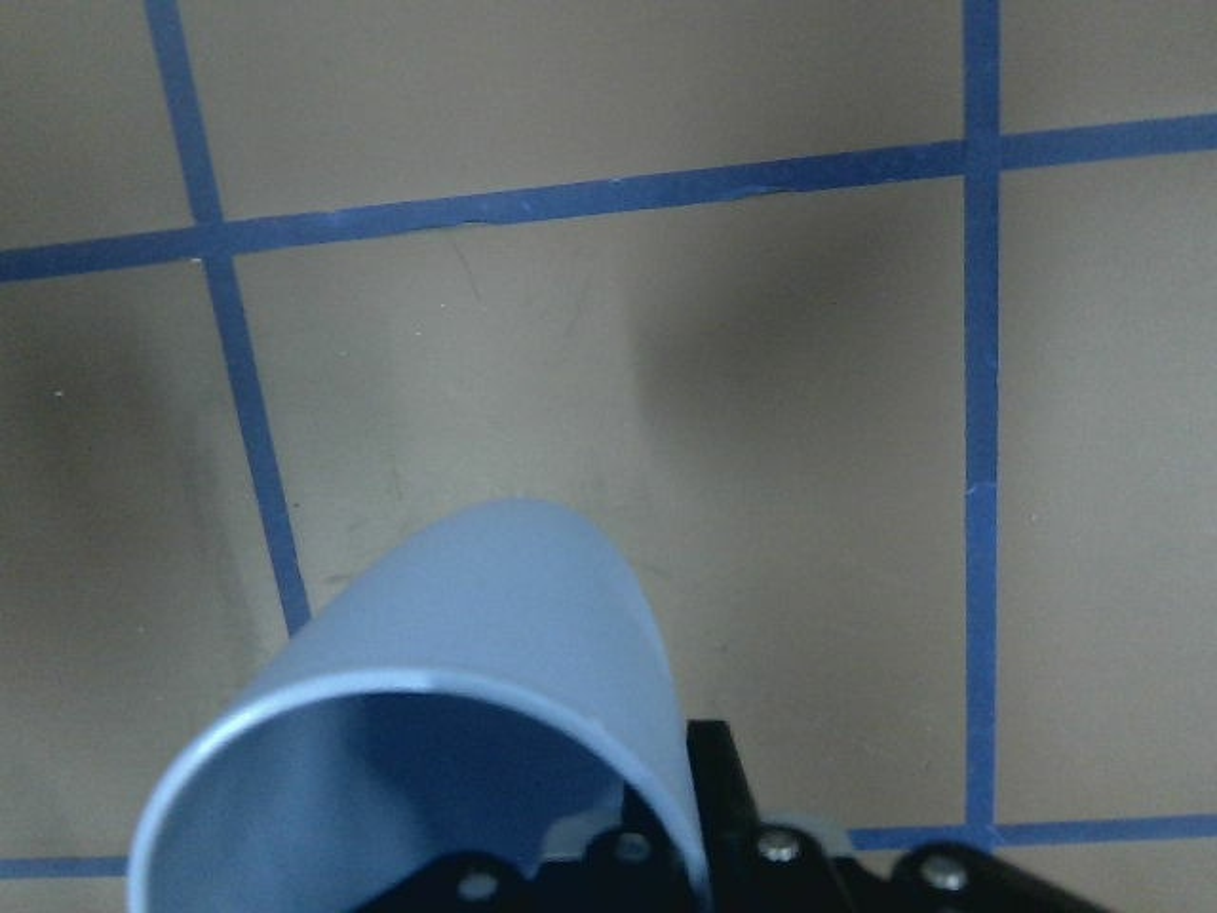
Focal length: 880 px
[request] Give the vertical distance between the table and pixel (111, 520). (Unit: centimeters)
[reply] It's 0.0 cm up.
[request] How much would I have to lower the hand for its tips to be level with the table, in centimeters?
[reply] The tips are 14.1 cm up.
